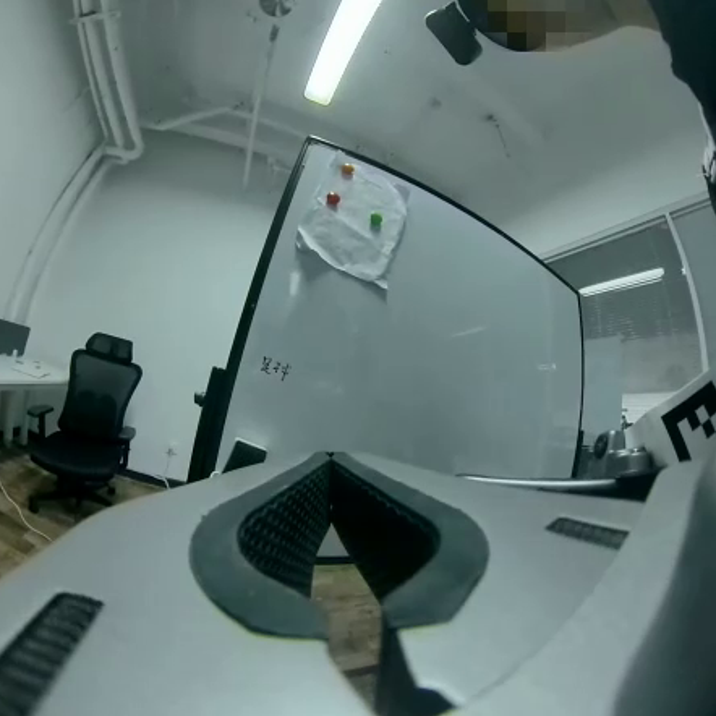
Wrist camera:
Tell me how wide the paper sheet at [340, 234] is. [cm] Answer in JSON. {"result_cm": 20.6}
